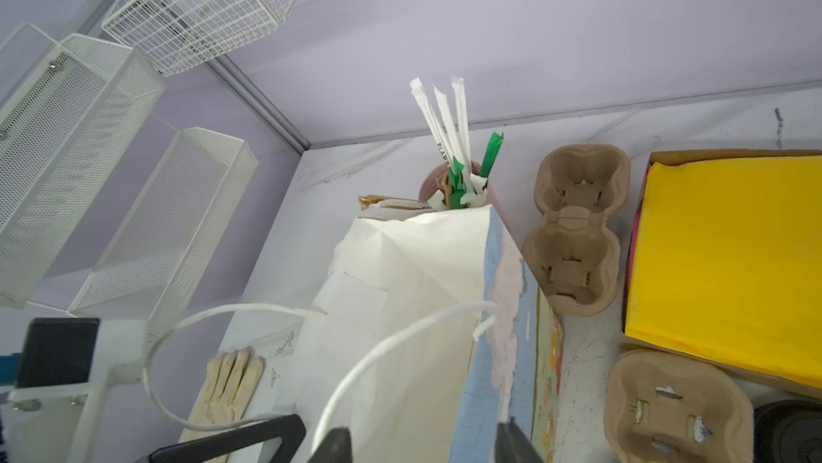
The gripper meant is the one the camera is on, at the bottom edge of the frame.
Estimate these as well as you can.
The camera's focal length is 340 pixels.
### Is the yellow-lined box at (769, 269) less than 80 centimetres away from the gripper tips or not?
(A) Yes
(B) No
A

